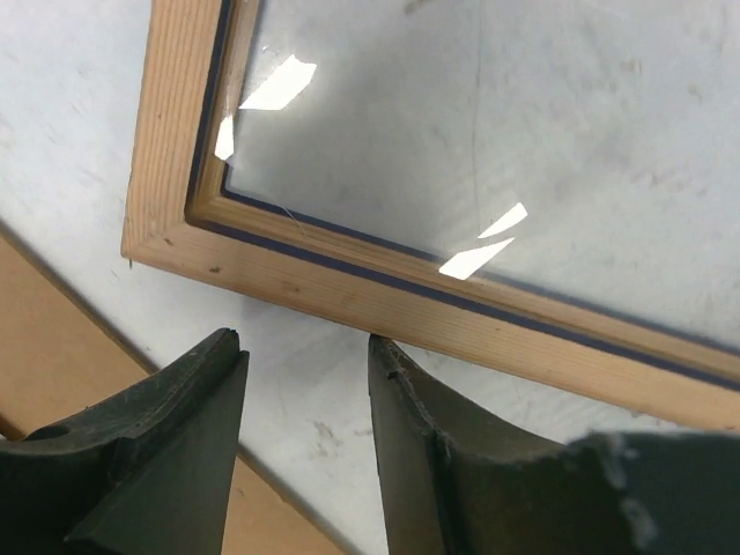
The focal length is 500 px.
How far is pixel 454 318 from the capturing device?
0.507ft

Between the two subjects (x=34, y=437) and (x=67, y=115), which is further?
(x=67, y=115)

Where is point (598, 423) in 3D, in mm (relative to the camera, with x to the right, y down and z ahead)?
(76, 49, 175)

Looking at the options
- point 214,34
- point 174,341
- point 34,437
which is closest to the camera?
point 34,437

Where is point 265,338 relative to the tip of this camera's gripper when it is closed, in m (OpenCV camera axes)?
(-0.014, 0.001, 0.013)

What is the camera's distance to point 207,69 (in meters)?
0.123

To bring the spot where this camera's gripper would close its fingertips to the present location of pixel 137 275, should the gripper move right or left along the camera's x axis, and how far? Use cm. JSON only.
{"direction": "left", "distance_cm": 5.3}

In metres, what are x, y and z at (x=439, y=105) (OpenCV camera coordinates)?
(0.018, -0.044, 0.131)

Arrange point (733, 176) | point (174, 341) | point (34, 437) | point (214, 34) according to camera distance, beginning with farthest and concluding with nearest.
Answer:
point (174, 341) → point (733, 176) → point (214, 34) → point (34, 437)

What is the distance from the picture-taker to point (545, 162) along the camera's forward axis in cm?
13.8

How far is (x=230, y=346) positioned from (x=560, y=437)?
0.393 feet

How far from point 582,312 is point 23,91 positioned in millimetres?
172

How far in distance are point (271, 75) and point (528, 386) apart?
0.407ft

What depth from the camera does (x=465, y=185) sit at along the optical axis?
0.140 metres

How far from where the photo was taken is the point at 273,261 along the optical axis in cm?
14.5

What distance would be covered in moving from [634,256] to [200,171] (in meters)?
0.125

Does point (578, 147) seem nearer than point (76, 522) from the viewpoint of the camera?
No

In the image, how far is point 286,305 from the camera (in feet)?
0.501

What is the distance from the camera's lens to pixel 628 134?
0.135 m

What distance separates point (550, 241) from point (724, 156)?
0.046 metres

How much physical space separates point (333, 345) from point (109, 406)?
0.086m

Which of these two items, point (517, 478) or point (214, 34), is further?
point (214, 34)

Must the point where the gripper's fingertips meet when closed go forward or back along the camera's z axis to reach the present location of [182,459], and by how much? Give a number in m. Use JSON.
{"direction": "back", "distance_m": 0.064}

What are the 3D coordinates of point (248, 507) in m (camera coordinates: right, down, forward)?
(-0.047, 0.088, 0.187)

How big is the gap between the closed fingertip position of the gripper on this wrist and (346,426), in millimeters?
45

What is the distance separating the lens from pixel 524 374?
163 millimetres

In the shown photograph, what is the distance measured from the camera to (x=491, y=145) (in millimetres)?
136
